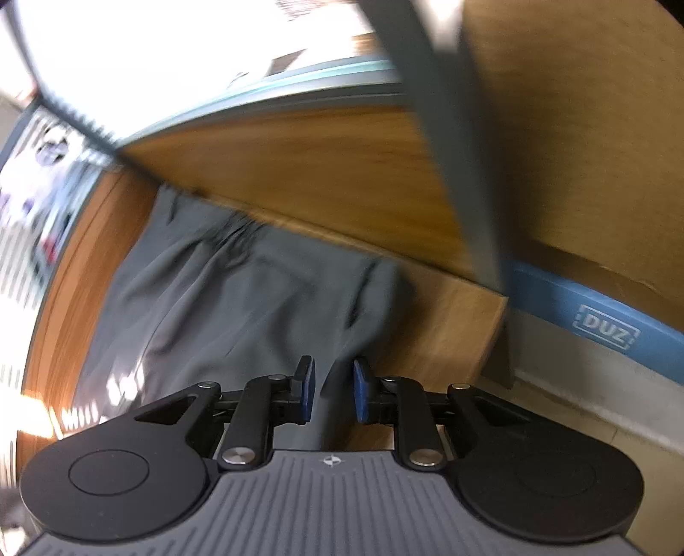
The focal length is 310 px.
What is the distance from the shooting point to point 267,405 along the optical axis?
0.074 meters

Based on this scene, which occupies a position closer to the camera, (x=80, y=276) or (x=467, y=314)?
(x=467, y=314)

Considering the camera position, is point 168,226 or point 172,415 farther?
point 168,226

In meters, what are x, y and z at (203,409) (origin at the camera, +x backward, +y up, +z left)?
(-0.070, -0.031, 0.032)

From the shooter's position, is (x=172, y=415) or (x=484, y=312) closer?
(x=172, y=415)

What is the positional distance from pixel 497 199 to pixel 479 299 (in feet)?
0.227

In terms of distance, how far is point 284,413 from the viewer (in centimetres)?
8.2

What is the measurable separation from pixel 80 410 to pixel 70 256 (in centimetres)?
28.8

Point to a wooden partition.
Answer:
[321,170]

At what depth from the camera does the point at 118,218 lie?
505 millimetres

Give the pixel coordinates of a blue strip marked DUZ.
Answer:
[606, 334]

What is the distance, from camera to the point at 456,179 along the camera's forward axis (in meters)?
0.088

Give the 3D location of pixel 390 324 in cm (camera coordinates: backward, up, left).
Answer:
(-15.7, -2.0, -2.8)

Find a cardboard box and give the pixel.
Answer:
(576,149)

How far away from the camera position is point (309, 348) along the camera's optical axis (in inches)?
7.73

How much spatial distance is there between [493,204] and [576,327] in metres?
0.149

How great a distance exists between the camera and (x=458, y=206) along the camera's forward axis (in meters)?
0.100

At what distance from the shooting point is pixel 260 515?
0.039 m

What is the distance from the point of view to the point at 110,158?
45.8cm

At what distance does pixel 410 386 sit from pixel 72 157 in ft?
2.153
